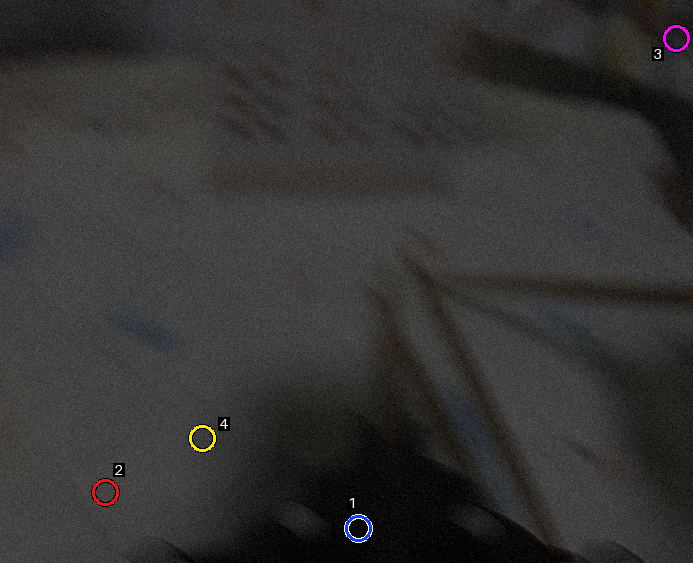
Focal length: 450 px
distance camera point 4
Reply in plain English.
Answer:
The depth of point 4 is 18.7 cm.
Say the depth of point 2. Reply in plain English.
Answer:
The z-distance from the camera to point 2 is 15.9 cm.
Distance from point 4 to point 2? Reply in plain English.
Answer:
The vector from point 2 to point 4 has a length of 5.2 cm.
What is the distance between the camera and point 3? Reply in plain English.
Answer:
In camera coordinates, point 3 has a depth of 38.5 cm.
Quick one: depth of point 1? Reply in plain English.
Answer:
The distance from the camera to point 1 is 8.0 cm.
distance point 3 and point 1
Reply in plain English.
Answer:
The Euclidean distance from point 3 to point 1 measures 61.0 cm.
